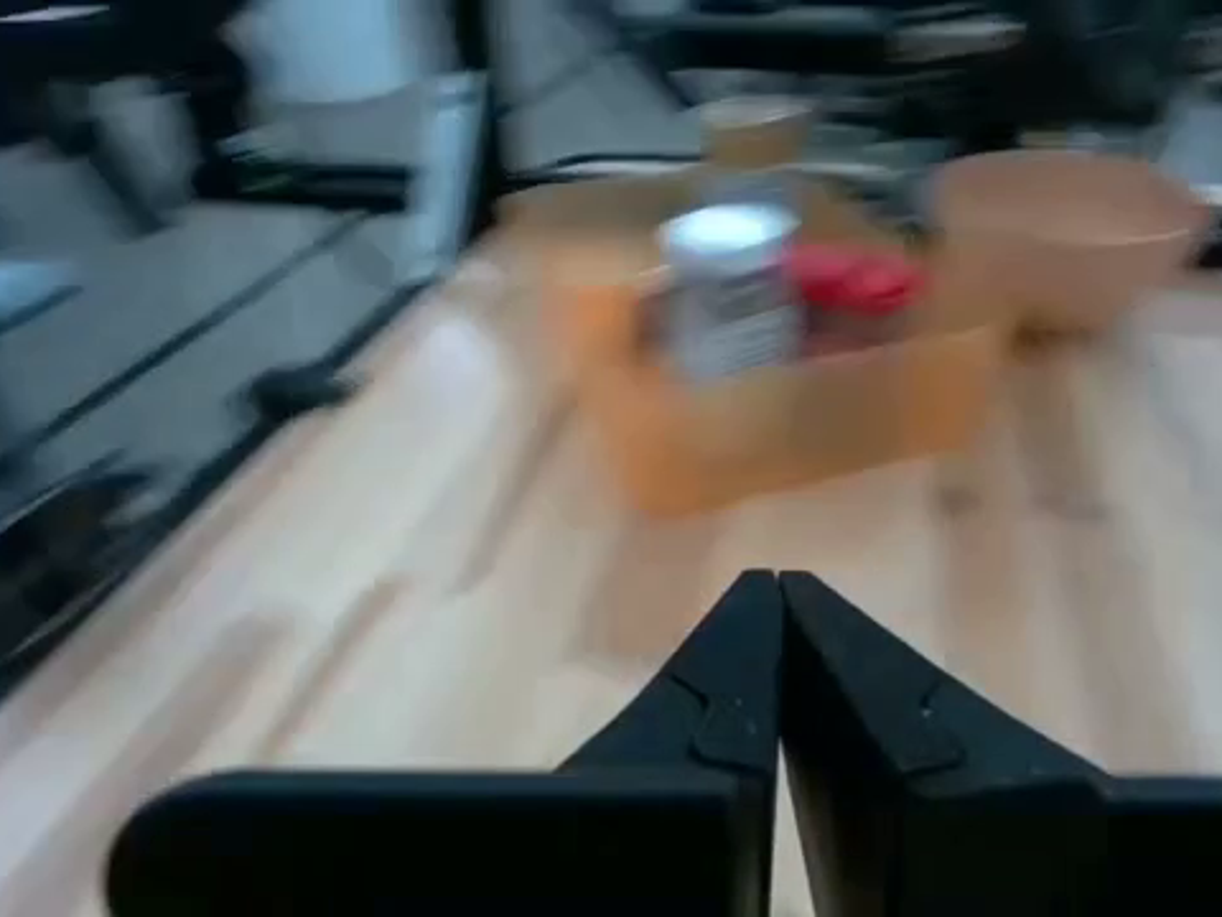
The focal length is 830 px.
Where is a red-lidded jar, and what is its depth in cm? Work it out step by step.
Pixel: (854, 286)
Endpoints: (803, 300), (912, 300)
Size in the image = 912 - 803 = 109 px
Real size: about 4.7 cm
Depth = focal length * real size / size in the image = 830 * 4.7 / 109 = 35.8 cm
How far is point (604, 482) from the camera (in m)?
0.390
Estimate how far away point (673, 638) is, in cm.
31.4
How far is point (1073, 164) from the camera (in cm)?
51.9
